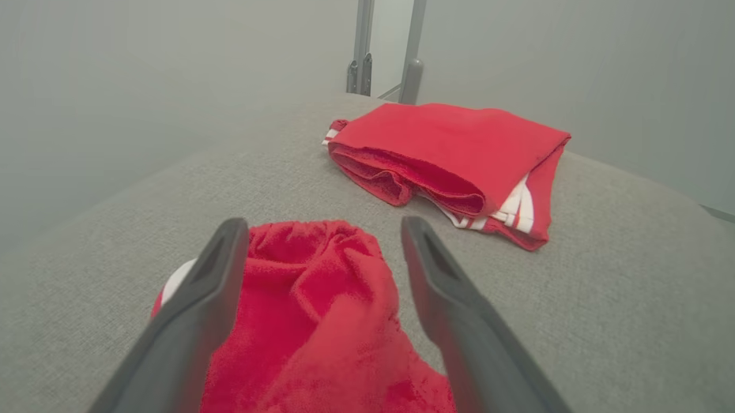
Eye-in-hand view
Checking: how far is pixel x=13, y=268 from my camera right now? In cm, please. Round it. approx. 24 centimetres
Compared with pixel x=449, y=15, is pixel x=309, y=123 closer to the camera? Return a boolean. true
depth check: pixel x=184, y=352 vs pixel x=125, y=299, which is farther pixel x=125, y=299
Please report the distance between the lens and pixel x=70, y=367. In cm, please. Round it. approx. 18 centimetres
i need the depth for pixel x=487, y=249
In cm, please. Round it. approx. 28 centimetres
